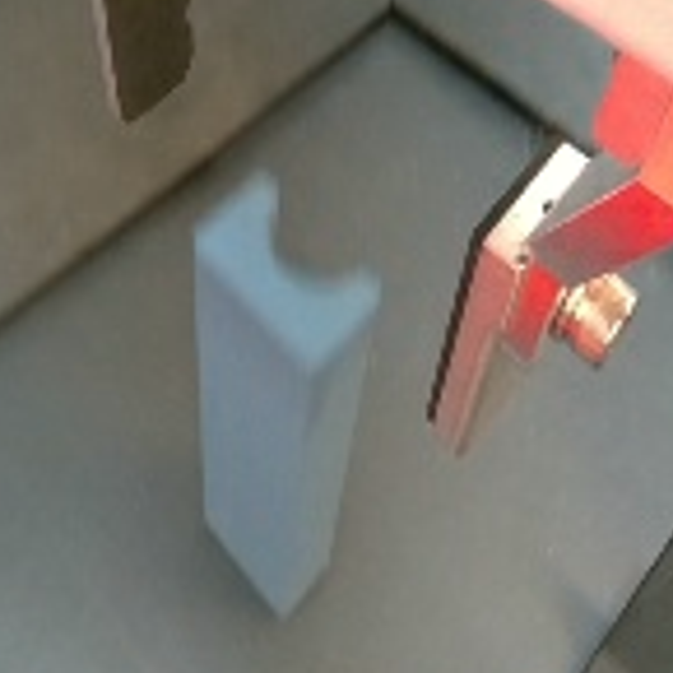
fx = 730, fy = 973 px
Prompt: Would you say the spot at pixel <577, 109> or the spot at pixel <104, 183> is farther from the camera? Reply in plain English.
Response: I'd go with the spot at pixel <577, 109>.

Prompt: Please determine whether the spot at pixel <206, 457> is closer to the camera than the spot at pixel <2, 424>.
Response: Yes.

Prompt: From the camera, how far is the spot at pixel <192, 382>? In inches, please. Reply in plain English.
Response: It's roughly 10.4 in from the lens.

